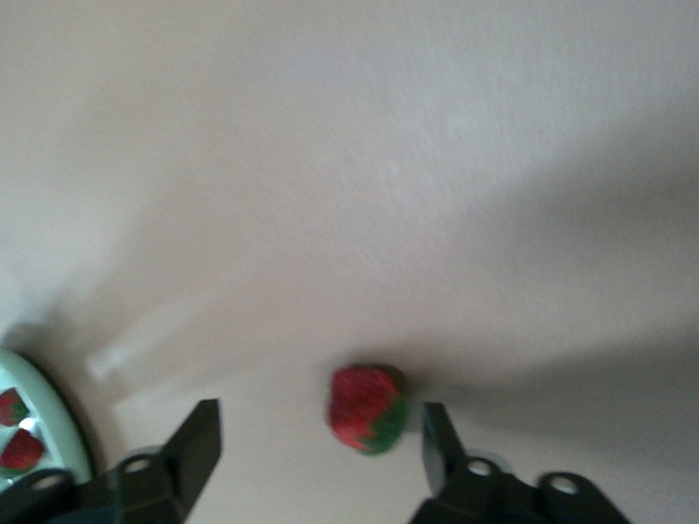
- required gripper move to reach the red strawberry at (23, 452) (cm): left 24; down 10; forward 15
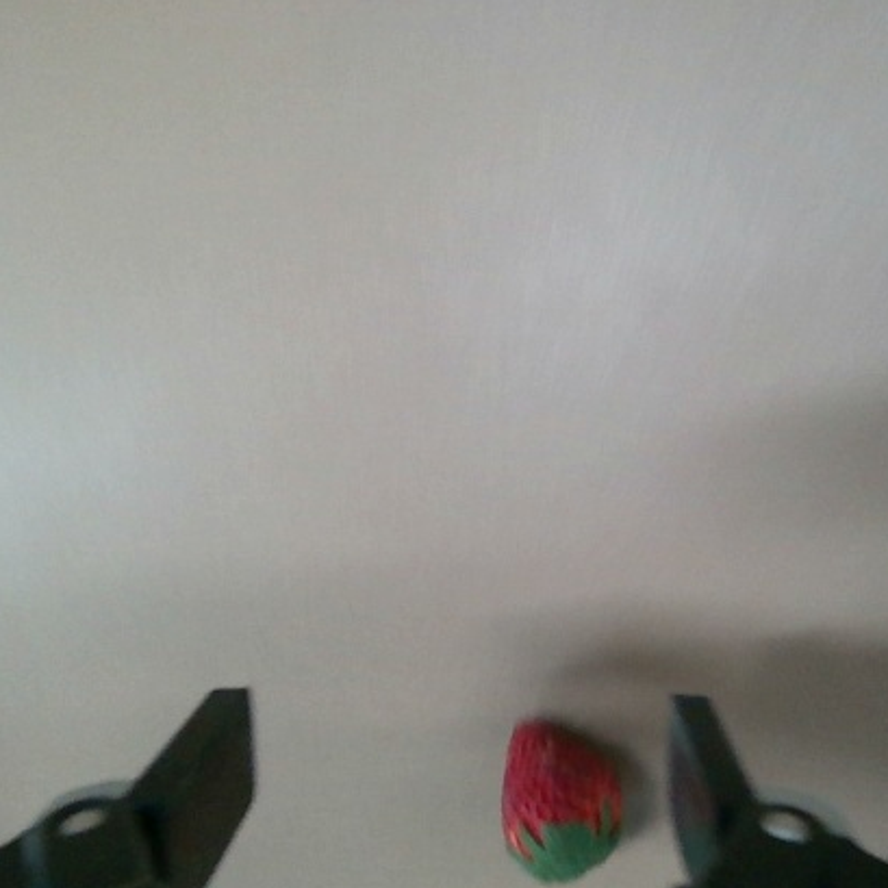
- required gripper move to reach the small red strawberry (cm): right 2; down 4; forward 4
